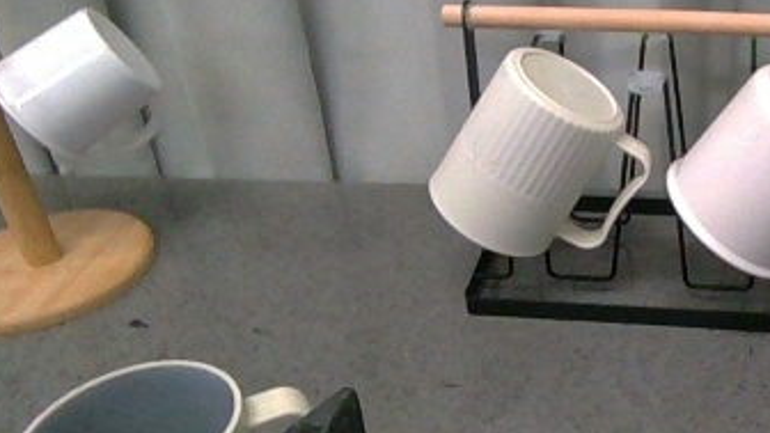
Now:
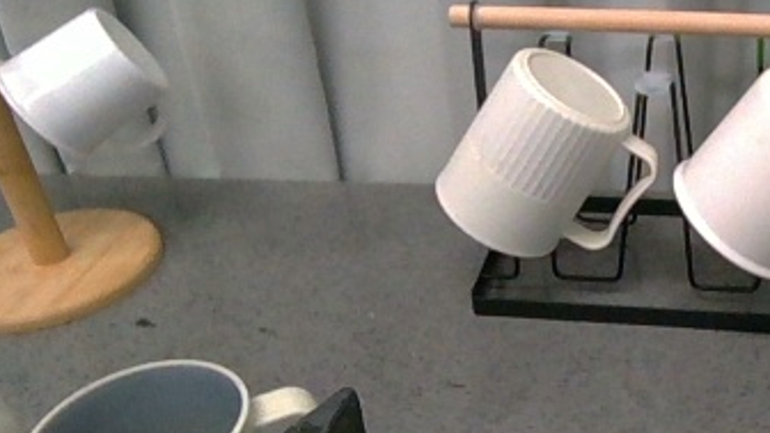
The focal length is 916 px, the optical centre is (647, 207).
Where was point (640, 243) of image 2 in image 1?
[634, 243]
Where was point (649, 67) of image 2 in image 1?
[642, 66]
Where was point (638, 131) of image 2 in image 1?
[631, 130]
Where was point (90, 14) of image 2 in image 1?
[82, 15]
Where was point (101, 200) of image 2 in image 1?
[94, 201]
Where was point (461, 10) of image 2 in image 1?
[454, 9]
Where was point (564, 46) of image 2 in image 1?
[557, 46]
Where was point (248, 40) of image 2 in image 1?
[241, 40]
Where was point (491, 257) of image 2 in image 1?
[485, 257]
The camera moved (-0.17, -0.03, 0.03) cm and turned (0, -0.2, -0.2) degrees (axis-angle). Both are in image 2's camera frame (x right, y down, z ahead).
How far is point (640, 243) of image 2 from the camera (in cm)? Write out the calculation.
In image 1: (634, 243)
Lens distortion: small
Without the rotation = (634, 243) rotated by (0, 0.2, 0.2) degrees = (637, 243)
Disparity in x = 637 − 640 = -3 px, too small to triangulate
Estimated depth ≈ 64.0 cm
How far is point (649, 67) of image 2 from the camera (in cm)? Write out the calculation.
In image 1: (642, 66)
Lens distortion: small
Without the rotation = (642, 66) rotated by (0, 0.2, 0.2) degrees = (646, 66)
Disparity in x = 646 − 649 = -3 px, too small to triangulate
Estimated depth ≈ 56.7 cm
